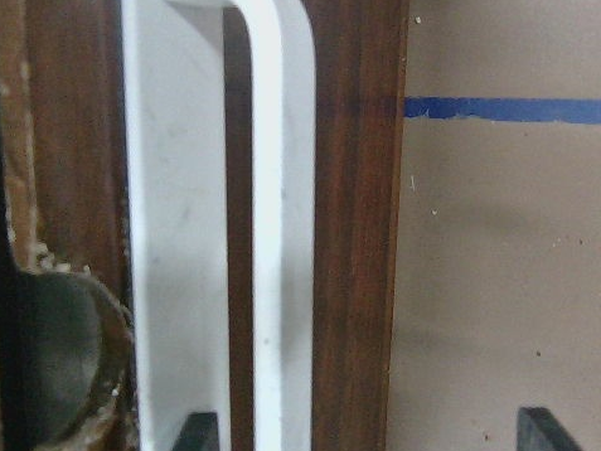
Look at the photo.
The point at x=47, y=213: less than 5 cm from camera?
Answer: no
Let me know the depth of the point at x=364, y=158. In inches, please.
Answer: Somewhere near 9.6 in.
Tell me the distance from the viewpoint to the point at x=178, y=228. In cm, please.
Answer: 13.6 cm.
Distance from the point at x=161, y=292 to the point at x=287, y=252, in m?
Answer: I'd say 0.033 m.
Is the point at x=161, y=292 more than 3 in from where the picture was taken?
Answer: yes
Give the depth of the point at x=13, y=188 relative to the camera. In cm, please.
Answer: 11.4 cm from the camera.
